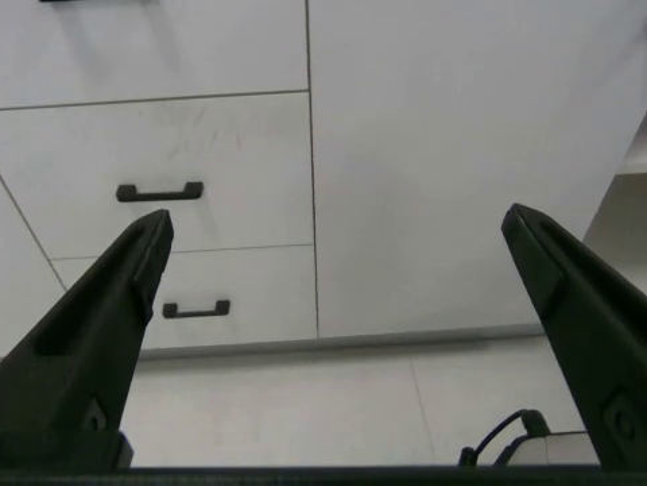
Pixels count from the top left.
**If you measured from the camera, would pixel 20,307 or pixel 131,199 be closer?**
Pixel 131,199

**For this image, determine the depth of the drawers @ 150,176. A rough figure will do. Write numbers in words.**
Twenty-one inches

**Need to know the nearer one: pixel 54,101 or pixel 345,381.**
Pixel 54,101

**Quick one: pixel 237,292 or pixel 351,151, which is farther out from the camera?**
Pixel 237,292

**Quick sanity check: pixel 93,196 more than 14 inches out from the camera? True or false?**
True

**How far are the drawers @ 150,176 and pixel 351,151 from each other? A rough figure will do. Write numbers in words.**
Ten inches

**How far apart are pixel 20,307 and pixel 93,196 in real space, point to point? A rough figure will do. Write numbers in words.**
Eleven inches

